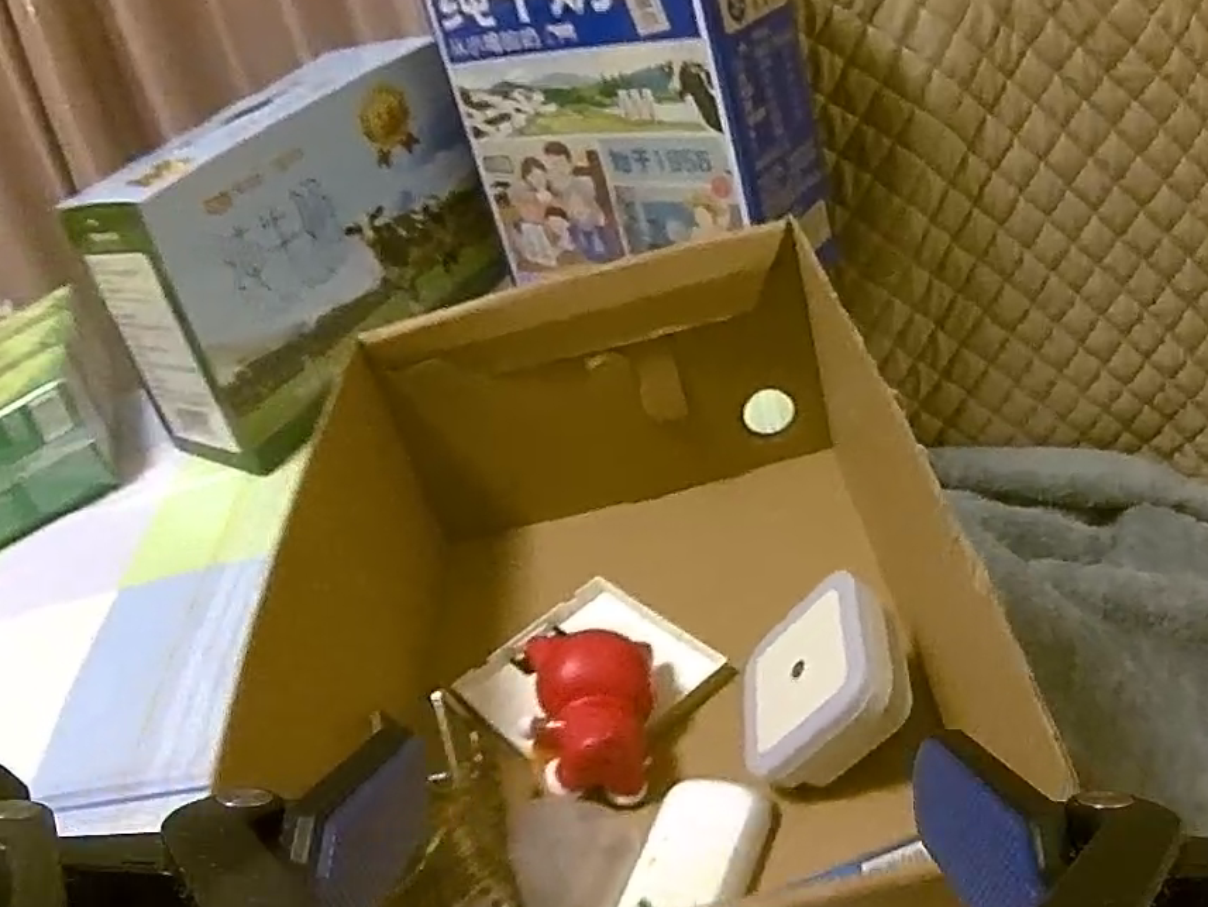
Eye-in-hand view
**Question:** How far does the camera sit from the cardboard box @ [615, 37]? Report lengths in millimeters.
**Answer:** 581

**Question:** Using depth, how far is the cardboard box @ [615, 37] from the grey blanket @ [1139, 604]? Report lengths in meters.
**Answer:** 0.511

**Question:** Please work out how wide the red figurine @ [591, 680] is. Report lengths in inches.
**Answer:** 1.6

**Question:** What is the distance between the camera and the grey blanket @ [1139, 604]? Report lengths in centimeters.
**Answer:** 68.9

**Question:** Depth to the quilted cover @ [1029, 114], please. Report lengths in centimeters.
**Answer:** 70.1

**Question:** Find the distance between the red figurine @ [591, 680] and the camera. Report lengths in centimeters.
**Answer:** 39.3

